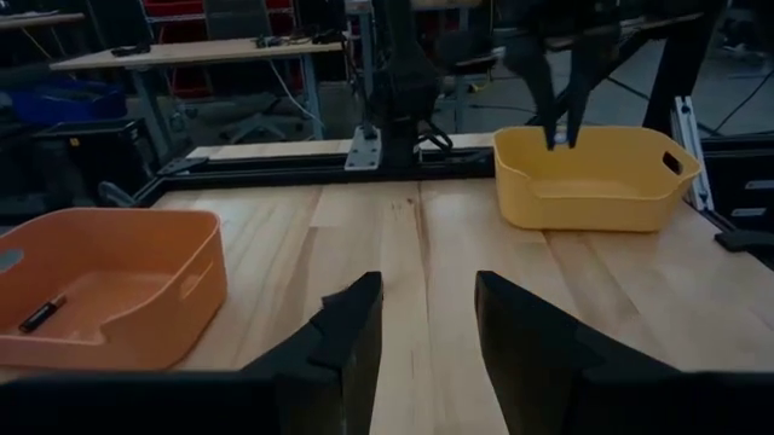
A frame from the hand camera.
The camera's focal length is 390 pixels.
Stitching this image onto the right end of a panorama, would the orange bin at (x=110, y=284) sit nearer the stitch line than the far edge? -> yes
Could a small leftward step, from the camera's view, help line the gripper up with the dark battery at (x=39, y=315)? -> yes
From the camera's perspective, should a hand pushing the dark battery at (x=39, y=315) sideways toward the gripper start on its left or right side? -> left
